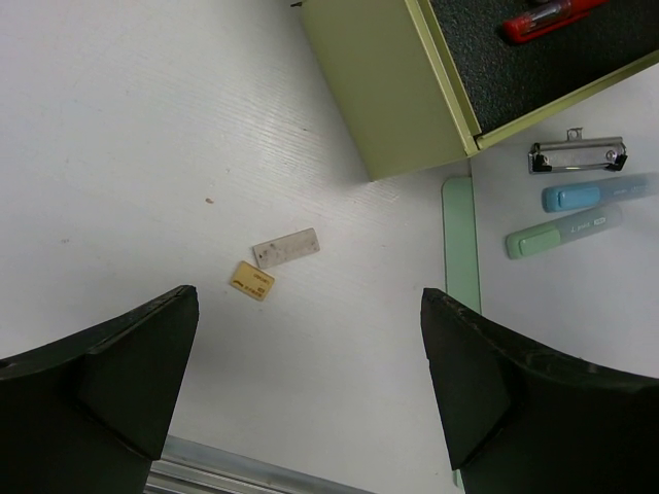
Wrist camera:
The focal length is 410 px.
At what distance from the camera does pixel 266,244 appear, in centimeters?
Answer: 34.3
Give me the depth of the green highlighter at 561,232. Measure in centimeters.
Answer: 37.5
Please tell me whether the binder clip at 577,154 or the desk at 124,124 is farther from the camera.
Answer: binder clip
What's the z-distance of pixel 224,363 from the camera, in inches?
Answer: 14.0
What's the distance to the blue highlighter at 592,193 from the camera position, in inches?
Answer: 14.6
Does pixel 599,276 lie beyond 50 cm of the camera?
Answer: no
